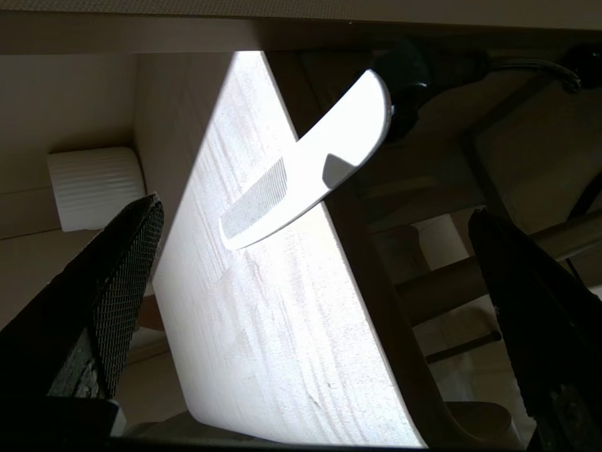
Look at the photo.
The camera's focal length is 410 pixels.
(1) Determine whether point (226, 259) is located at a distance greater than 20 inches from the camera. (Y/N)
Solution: N.
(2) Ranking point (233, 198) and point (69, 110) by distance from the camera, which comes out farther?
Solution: point (69, 110)
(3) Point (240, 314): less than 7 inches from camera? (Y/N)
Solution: N.
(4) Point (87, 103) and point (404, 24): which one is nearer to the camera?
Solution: point (404, 24)
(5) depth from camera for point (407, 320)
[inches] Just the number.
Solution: 6.3
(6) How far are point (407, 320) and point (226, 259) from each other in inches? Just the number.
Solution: 5.7
